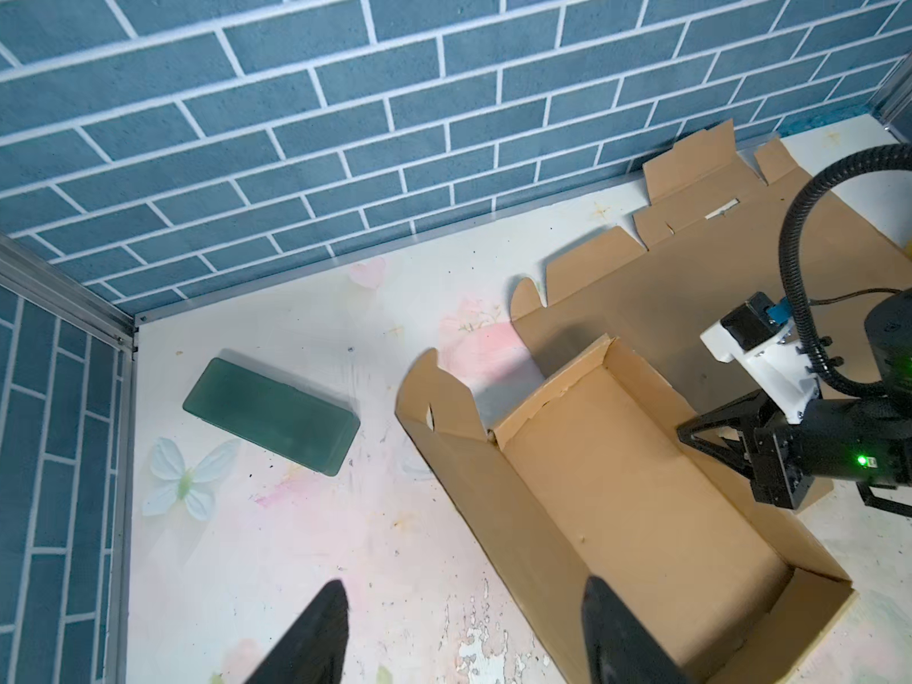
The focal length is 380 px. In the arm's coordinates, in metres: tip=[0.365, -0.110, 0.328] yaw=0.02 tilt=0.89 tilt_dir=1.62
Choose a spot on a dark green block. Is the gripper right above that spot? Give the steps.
Dark green block: at (287, 421)
Spot straight below the gripper: (469, 569)
Gap right in the image ≈ -0.201 m
Gap up in the image ≈ 0.142 m
Image right, in the arm's axes = (cos(yaw), sin(yaw)) = (cos(0.02), sin(0.02)) = (1.000, 0.020)
Image up, in the arm's axes = (-sin(yaw), cos(yaw)) = (-0.020, 1.000)
Move = gap right × image right + gap up × image up = -0.201 × (1.000, 0.020) + 0.142 × (-0.020, 1.000) = (-0.204, 0.138) m
New position = tip + move = (0.365, -0.110) + (-0.204, 0.138) = (0.161, 0.028) m
Length of the move = √((-0.204)² + 0.138²) = 0.246 m
Lined up (within 0.02 m)? 0.246 ≥ 0.02, so no
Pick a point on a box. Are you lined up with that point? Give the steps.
Box: at (579, 492)
Spot straight below the gripper: (469, 569)
Gap right in the image ≈ 0.118 m
Gap up in the image ≈ 0.067 m
Image right, in the arm's axes = (cos(yaw), sin(yaw)) = (cos(0.02), sin(0.02)) = (1.000, 0.020)
Image up, in the arm's axes = (-sin(yaw), cos(yaw)) = (-0.020, 1.000)
Move = gap right × image right + gap up × image up = 0.118 × (1.000, 0.020) + 0.067 × (-0.020, 1.000) = (0.117, 0.069) m
New position = tip + move = (0.365, -0.110) + (0.117, 0.069) = (0.482, -0.041) m
Length of the move = √(0.117² + 0.069²) = 0.136 m
Lined up (within 0.02 m)? 0.136 ≥ 0.02, so no
